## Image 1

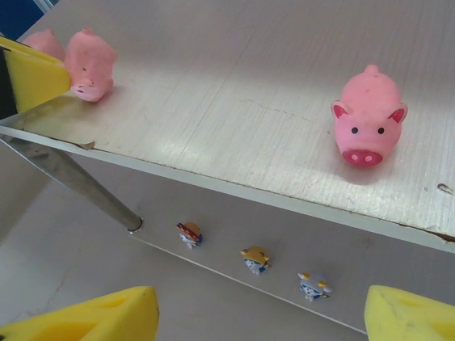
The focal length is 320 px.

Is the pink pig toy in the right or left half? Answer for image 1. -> Right.
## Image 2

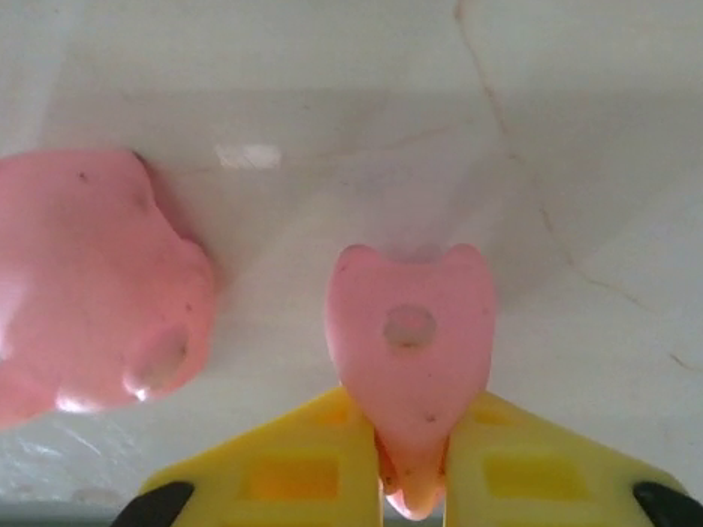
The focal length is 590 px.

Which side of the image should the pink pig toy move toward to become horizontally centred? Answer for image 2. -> Right.
